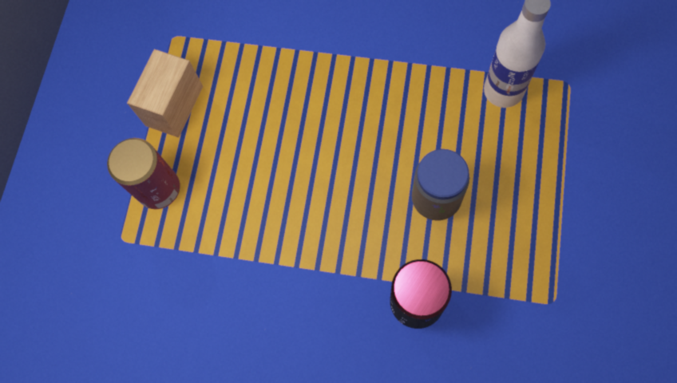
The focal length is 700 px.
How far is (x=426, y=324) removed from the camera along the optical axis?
35.75 inches

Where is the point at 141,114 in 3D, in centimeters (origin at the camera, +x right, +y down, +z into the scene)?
(-28.3, -11.1, 100.9)

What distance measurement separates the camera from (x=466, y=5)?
1.097 m

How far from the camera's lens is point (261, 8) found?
1.115 metres

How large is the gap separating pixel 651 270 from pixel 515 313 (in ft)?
0.647

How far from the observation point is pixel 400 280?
2.827 feet

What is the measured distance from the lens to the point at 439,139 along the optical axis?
3.385 ft

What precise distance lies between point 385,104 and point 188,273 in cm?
37.8

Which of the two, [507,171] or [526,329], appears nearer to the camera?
[526,329]

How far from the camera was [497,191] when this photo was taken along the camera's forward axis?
3.291ft

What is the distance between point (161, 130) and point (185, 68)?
0.364 feet

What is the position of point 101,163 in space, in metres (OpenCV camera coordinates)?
(-0.353, -0.041, 1.049)

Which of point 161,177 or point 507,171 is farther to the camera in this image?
point 507,171

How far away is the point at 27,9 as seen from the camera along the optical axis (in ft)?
3.376

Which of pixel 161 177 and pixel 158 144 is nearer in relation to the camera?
pixel 161 177

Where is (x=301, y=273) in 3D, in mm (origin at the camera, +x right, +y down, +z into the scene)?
(-52, 114, 983)

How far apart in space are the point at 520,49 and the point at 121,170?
53.6 centimetres

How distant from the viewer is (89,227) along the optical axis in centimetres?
102.1

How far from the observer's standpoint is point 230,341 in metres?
0.960

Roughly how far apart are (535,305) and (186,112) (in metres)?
0.572

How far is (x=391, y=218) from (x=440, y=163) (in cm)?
13.3
